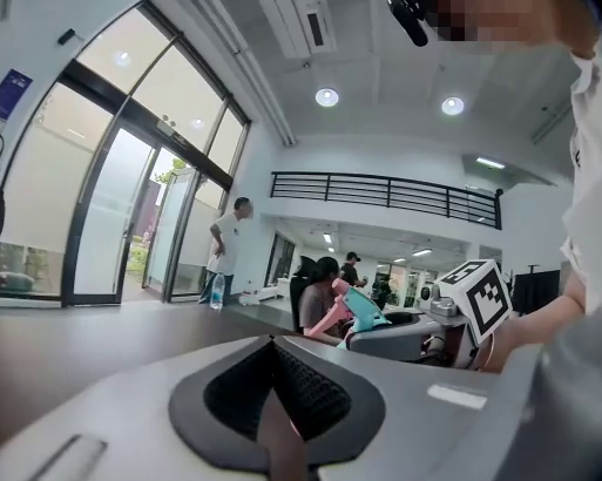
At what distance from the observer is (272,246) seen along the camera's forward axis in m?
5.770

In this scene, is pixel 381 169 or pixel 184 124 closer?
pixel 184 124

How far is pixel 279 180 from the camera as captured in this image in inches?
188.71

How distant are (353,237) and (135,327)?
18.816 feet

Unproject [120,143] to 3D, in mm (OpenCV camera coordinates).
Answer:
(-2128, -1262, 1365)

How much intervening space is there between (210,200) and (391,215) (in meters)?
3.943

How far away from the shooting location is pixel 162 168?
217.1 centimetres

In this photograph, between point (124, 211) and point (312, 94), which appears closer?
point (124, 211)

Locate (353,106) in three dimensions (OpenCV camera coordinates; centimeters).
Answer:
(141.0, -335.0, 392.3)

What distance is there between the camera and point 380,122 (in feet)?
13.540

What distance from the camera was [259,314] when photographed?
11.162 feet

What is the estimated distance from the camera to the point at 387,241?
531.5 centimetres

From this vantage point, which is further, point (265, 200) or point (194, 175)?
point (265, 200)

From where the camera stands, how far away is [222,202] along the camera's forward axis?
3510 millimetres

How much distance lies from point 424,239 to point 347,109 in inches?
158.66

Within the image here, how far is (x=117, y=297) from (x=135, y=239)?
893 millimetres

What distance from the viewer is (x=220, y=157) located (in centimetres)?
323.7

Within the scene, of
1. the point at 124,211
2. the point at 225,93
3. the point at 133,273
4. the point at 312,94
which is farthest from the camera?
the point at 312,94

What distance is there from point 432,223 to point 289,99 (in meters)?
4.594

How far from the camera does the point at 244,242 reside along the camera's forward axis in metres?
4.057

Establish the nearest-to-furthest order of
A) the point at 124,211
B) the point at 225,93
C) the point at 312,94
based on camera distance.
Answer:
the point at 124,211
the point at 225,93
the point at 312,94

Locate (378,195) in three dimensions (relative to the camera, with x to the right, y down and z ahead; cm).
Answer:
(187.0, -108.8, 417.8)

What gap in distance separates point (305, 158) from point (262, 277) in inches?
144.78
